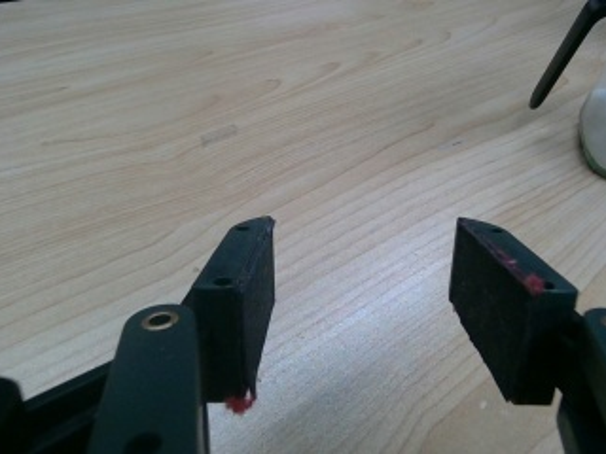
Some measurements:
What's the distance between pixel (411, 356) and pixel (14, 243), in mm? ~163 mm
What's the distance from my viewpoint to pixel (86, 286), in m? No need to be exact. ~0.16 m
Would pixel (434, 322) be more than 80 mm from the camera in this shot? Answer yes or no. yes
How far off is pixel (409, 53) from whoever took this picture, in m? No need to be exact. ~0.31 m
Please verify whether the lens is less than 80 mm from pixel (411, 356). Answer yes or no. no
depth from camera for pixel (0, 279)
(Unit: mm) ~159 mm
